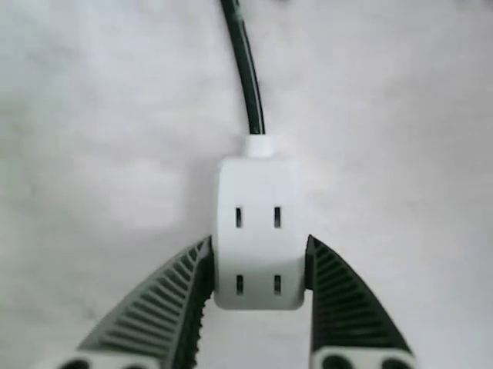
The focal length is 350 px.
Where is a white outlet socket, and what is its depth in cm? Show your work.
Position in the image: (258, 231)
Edge pixels: (259, 157), (259, 309)
Span in pixels = 309 - 157 = 152 px
Physical span ≈ 4.9 cm
Depth = focal length · physical span / span in pixels = 350 · 4.9 / 152 = 11.3 cm
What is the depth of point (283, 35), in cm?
9.8
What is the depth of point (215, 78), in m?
0.103
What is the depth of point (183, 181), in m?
0.116
